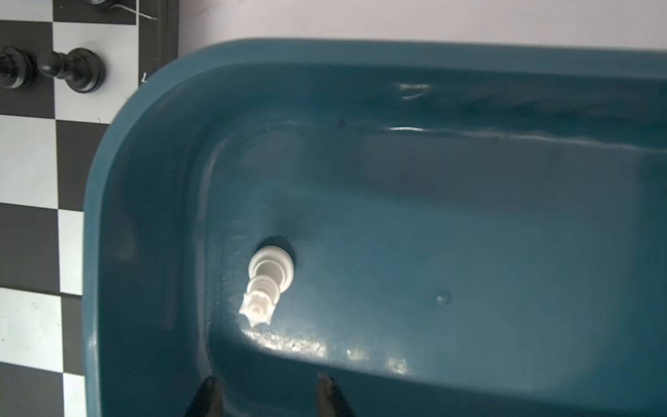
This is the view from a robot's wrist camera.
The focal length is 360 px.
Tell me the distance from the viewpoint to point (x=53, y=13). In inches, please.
4.7in
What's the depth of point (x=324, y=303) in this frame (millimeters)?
166mm
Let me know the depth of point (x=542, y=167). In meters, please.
0.156m
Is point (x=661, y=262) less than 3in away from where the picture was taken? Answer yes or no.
no
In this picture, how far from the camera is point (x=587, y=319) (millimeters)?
170mm
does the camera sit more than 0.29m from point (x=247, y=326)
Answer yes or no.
no
